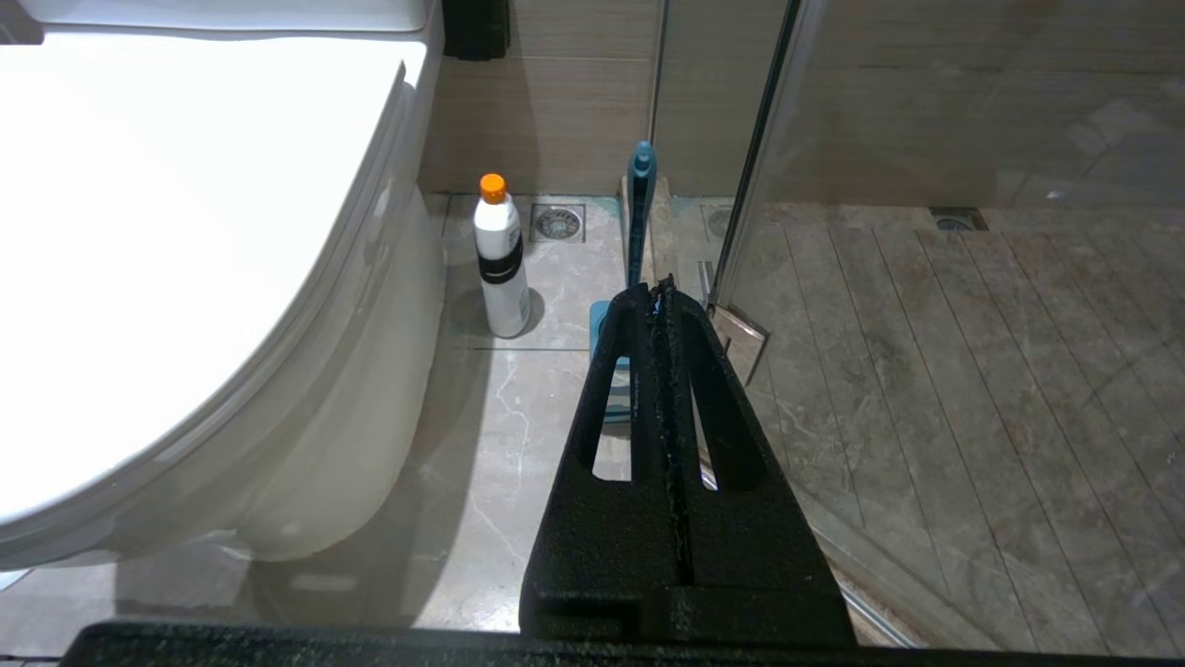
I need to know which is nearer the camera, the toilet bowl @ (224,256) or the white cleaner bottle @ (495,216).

Between the toilet bowl @ (224,256) and the white cleaner bottle @ (495,216), the one closer to the camera is the toilet bowl.

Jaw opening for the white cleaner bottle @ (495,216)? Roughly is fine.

Edge to edge, the white cleaner bottle @ (495,216) spans 6 centimeters.

